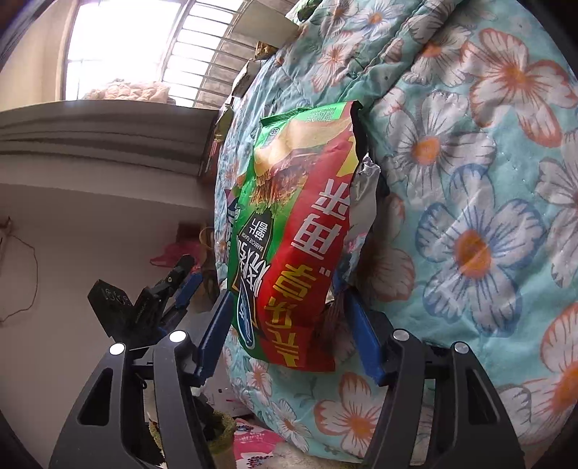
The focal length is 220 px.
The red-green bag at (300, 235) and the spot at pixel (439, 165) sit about 8 cm from each other.
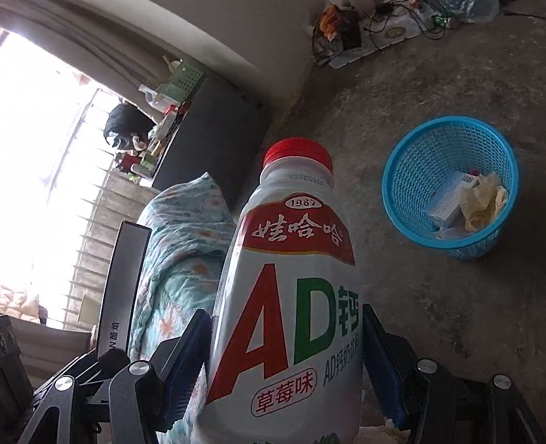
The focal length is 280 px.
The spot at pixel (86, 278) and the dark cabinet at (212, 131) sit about 200 cm from each other.
